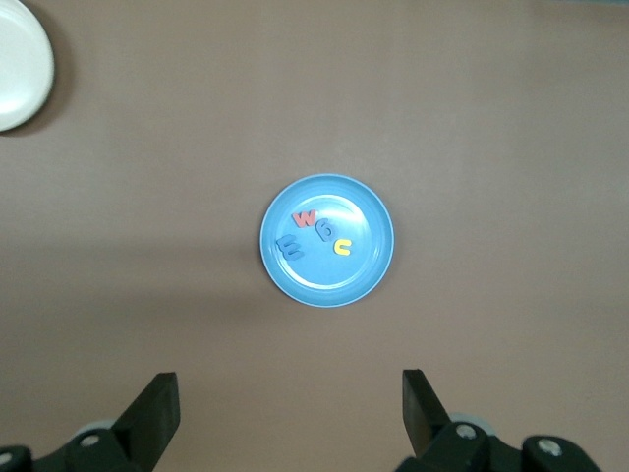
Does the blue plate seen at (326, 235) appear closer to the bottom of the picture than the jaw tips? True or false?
false

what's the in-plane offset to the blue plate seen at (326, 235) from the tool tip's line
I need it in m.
right 0.030, then up 0.014

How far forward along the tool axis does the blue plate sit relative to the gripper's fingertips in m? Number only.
0.419

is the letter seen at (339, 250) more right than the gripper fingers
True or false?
true

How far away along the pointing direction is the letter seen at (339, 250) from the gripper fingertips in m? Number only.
0.420

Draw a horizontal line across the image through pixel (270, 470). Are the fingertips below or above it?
above

